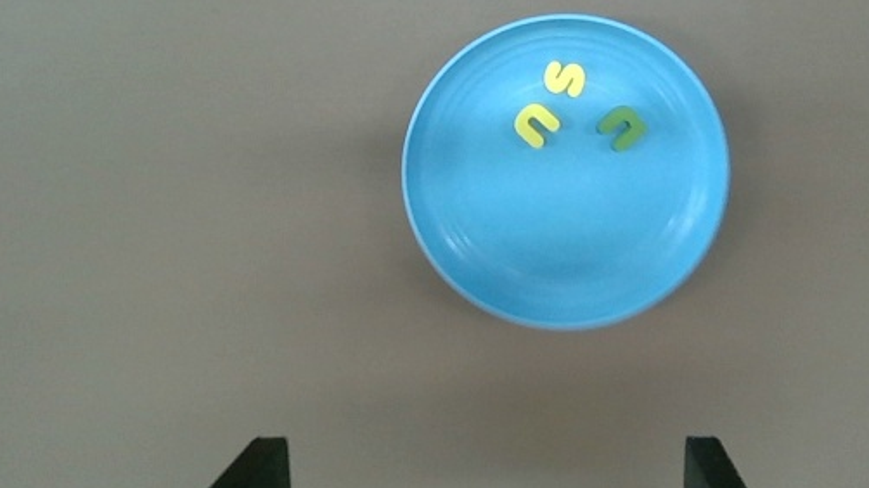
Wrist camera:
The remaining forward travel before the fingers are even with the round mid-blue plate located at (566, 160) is 10.3 in.
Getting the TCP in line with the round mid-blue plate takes 1.2 in to the right and 2.5 in up.
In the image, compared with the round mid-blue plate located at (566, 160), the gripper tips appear lower.
